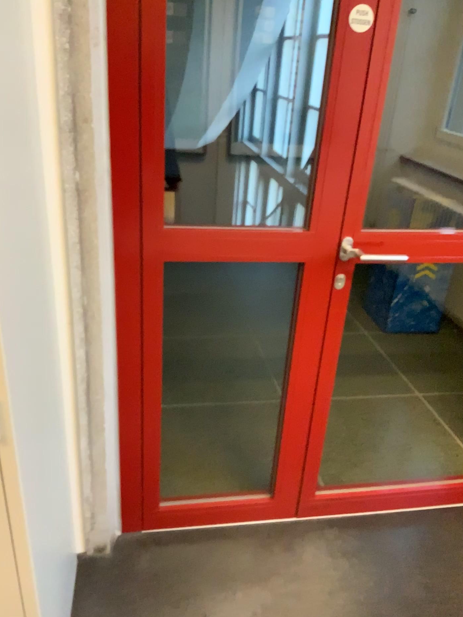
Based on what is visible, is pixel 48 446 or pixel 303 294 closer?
pixel 48 446

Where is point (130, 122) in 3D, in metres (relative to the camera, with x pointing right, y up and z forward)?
(-0.24, 0.45, 1.28)

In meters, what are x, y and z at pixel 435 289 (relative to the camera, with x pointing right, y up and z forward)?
(1.29, 0.12, 3.38)

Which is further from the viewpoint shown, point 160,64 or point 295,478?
point 295,478

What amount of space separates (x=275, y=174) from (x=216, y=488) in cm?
279

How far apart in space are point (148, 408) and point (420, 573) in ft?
3.47

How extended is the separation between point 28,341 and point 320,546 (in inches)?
52.2

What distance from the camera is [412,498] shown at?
80.2 inches

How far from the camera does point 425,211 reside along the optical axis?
312cm

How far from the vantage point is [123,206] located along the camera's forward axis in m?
1.37

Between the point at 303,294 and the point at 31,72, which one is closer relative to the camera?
the point at 31,72

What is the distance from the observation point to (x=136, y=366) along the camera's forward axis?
5.25ft

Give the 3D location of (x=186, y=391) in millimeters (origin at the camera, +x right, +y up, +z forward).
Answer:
(-227, -414, 2665)

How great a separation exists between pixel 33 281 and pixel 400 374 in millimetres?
2354

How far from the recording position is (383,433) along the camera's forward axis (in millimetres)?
2454

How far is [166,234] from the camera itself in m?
1.44

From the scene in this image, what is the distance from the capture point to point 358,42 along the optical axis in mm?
1305

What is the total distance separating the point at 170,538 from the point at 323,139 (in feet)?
4.53

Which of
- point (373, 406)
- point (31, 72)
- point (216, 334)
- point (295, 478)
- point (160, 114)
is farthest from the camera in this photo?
point (216, 334)

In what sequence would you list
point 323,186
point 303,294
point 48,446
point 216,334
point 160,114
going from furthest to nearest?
point 216,334 → point 303,294 → point 323,186 → point 160,114 → point 48,446

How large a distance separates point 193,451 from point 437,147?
8.78 feet

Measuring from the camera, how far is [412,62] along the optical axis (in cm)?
409

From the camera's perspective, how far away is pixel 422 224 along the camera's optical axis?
122 inches
